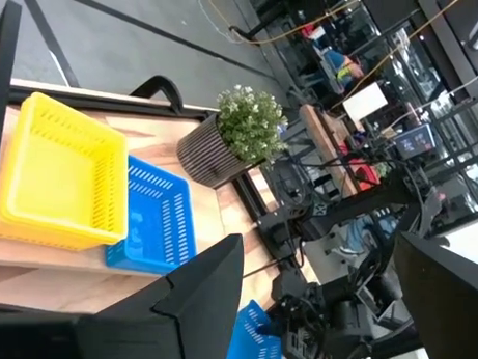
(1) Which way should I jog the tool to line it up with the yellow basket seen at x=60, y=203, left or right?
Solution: left
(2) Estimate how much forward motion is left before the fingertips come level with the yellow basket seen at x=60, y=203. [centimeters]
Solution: 25.2 cm
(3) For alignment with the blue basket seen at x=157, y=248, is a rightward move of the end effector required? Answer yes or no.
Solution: no
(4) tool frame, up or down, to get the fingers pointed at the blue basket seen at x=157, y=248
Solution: down
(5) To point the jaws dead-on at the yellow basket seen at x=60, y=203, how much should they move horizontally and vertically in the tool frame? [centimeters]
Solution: left 26.9 cm and down 8.8 cm
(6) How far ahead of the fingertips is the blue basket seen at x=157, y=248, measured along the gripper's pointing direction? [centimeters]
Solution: 33.7 cm
